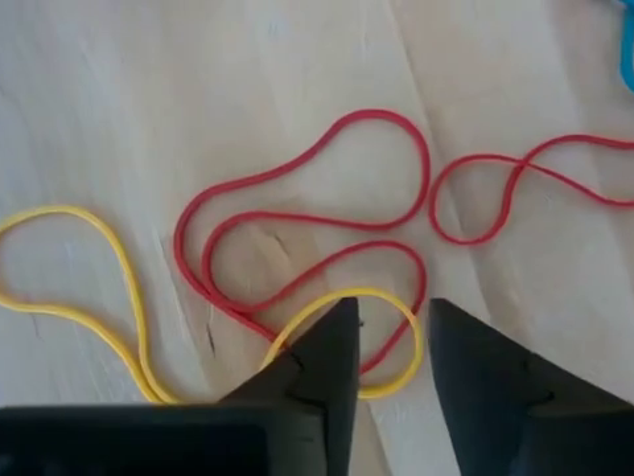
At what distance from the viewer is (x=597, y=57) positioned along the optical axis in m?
0.125

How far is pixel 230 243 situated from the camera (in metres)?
0.129

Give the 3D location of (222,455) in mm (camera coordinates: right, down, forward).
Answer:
(-8, 18, 36)

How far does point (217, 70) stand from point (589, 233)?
123 mm

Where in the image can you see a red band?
[307, 198]

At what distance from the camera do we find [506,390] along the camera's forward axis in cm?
6.1

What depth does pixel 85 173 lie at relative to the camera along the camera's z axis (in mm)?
131

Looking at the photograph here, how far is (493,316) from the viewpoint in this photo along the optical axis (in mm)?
126

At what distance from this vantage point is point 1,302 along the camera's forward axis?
13.1cm

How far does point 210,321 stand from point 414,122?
0.085 m

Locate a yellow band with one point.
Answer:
[61, 266]

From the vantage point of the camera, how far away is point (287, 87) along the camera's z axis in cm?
12.9

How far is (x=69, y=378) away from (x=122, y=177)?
0.199ft

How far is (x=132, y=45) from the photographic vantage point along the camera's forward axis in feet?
0.427

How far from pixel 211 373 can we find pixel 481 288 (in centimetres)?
8.5

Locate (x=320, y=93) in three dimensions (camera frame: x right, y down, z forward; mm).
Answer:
(1, -43, 128)
